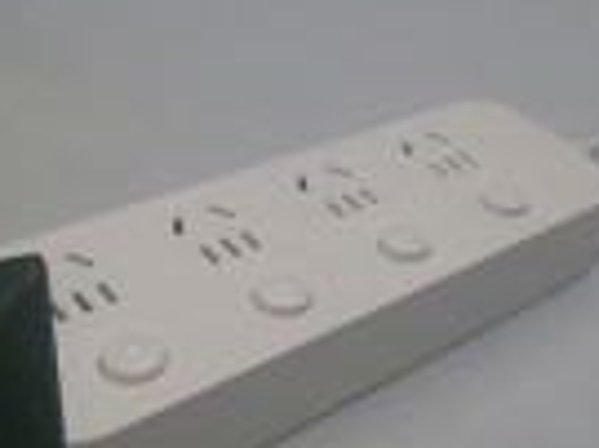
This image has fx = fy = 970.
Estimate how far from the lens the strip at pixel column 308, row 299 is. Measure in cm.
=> 23.7
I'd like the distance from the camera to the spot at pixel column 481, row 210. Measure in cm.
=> 28.2
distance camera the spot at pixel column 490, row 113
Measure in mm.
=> 331
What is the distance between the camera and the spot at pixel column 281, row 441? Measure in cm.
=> 24.2
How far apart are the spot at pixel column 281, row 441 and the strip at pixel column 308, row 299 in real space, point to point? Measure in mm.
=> 37
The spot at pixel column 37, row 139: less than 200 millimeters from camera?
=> nope
